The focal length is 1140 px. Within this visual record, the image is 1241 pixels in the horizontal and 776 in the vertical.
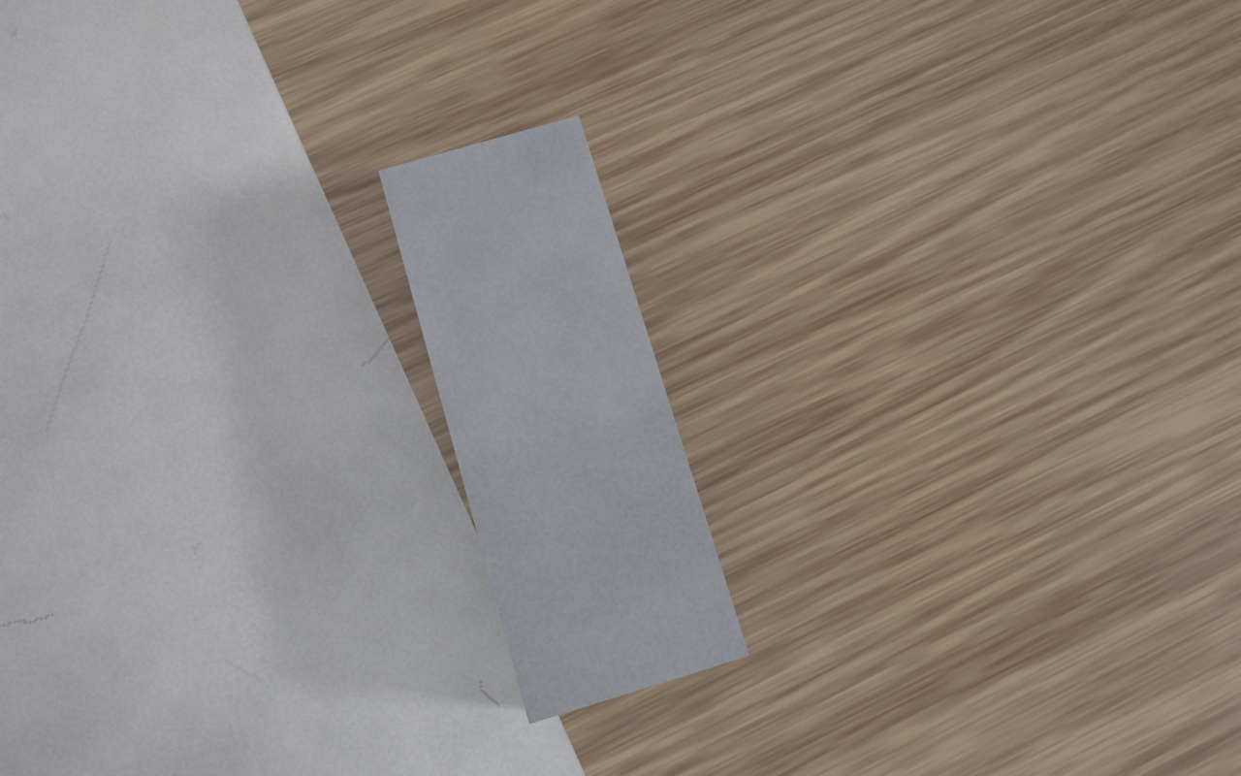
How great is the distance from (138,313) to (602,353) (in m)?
0.108

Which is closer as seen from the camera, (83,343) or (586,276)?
(586,276)

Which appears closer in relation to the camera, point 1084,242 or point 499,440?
point 499,440

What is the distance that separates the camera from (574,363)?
20.3 cm

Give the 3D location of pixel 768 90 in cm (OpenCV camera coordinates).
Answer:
(3.3, -6.6, 25.4)

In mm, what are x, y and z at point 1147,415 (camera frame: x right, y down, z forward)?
(111, 6, 239)

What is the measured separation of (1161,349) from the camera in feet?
0.793

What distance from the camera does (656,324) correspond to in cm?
24.2

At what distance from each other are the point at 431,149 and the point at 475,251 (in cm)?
5.4

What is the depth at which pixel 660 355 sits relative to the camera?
0.791ft

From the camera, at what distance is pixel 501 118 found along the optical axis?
0.252m

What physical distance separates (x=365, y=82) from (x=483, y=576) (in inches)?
4.44

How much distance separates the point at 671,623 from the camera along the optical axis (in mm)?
193

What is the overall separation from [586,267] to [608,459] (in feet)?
0.116

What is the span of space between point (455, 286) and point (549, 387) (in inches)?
1.00

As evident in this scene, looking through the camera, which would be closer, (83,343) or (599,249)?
(599,249)

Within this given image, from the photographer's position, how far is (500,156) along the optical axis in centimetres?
21.1

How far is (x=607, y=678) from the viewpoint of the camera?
19.1cm

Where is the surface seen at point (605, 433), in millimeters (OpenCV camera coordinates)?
(-3, 8, 200)

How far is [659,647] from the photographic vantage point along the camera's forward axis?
19.2cm

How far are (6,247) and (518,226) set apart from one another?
0.120 meters
